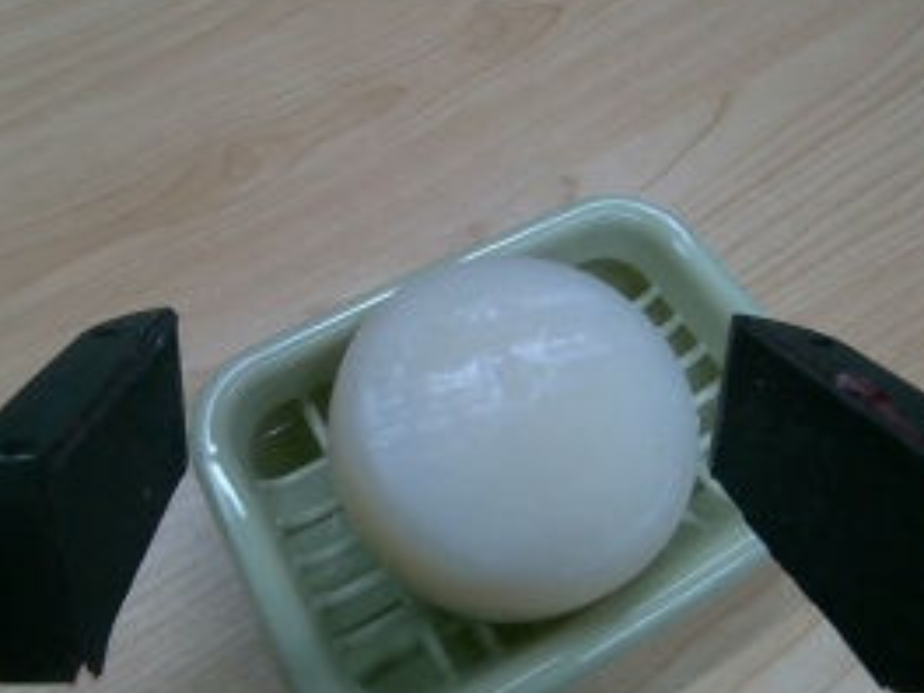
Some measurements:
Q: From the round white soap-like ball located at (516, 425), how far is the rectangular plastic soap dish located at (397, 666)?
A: 5.1 centimetres
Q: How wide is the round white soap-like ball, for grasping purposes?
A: 6.4 centimetres
